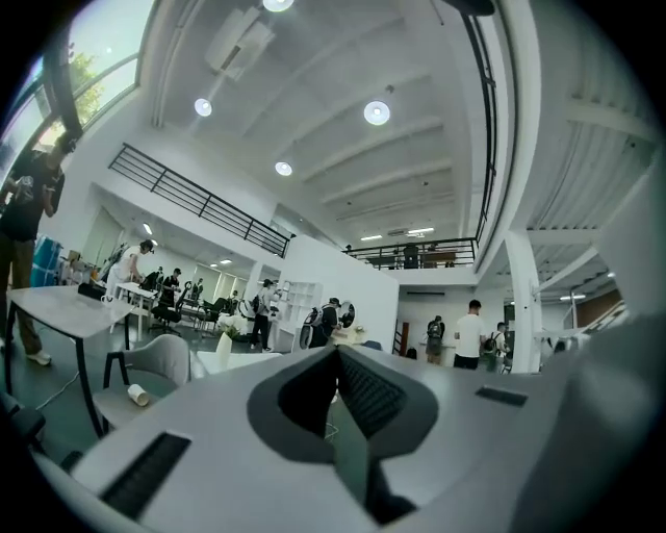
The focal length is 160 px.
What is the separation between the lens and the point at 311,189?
6327mm

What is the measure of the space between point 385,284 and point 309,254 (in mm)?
2366

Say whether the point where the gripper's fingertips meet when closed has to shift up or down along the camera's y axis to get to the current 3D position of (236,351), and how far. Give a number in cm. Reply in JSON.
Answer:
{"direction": "down", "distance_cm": 162.8}

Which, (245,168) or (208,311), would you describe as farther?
(245,168)

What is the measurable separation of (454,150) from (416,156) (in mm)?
1192

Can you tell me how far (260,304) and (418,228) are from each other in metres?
7.307

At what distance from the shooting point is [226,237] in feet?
12.483

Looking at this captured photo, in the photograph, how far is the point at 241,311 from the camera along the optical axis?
3465 mm

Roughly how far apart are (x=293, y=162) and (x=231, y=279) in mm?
6316

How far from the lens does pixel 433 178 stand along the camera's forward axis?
14.663ft

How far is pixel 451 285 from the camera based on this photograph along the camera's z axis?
3.470 meters

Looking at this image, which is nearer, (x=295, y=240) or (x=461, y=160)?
(x=461, y=160)

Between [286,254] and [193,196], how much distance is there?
10.761 ft

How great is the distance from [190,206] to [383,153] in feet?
19.029

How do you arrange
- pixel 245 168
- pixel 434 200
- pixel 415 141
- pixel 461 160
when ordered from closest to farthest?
pixel 461 160
pixel 415 141
pixel 245 168
pixel 434 200

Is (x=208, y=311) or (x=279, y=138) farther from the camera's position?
(x=279, y=138)

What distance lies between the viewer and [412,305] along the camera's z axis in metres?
4.452

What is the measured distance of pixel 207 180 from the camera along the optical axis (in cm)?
339.1

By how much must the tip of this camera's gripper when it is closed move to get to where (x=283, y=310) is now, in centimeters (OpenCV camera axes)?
(-136.6, 111.8, 400.6)

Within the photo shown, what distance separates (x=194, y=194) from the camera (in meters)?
3.155

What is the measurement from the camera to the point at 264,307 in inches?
140.70

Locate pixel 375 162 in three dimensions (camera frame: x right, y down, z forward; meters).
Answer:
(1.406, -3.536, 4.613)

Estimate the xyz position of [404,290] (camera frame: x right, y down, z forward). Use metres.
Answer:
(2.262, 0.732, 4.729)

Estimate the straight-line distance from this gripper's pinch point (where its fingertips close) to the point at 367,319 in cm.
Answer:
304.8

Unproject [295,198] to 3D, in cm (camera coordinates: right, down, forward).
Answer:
(-149.5, -273.5, 576.5)

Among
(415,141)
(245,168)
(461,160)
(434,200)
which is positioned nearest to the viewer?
(461,160)

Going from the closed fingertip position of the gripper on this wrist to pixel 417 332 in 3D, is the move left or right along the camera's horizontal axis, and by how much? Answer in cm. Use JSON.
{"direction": "right", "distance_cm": 250.7}
